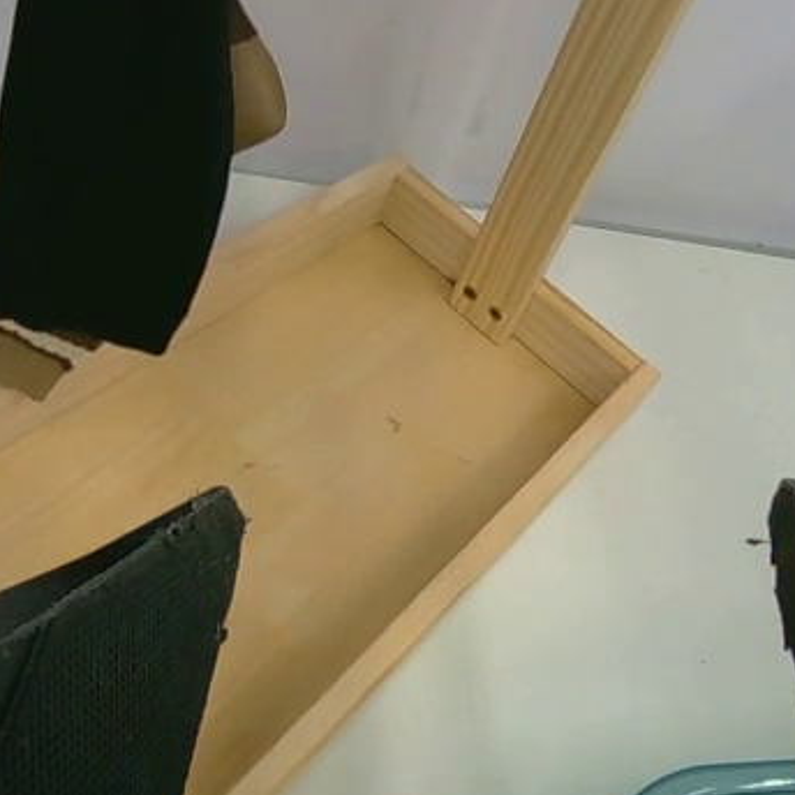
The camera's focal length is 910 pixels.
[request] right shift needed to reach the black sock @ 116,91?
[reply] nope
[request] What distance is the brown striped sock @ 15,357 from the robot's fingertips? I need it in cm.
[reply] 33.7 centimeters
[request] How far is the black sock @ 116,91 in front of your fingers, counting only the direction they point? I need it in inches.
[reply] 6.0 inches
